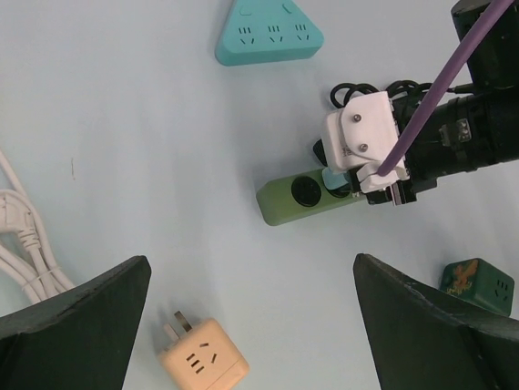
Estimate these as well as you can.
**In a nearest-first ordering of the power strip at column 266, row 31 and the charger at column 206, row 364 by distance from the camera, would placing the charger second be correct or wrong?**
wrong

**In OpenGL-style texture coordinates with v = 0 at the bottom of the image, which has the smaller v, the charger or the power strip?**
the charger

**Would it be incorrect to say the charger sits farther from the lens than the power strip?**
yes

**Plotting raw top-origin pixel (x, y) centers on a standard y-up chart, which point sits nearer the chart's top, the power strip or the charger?**
the charger

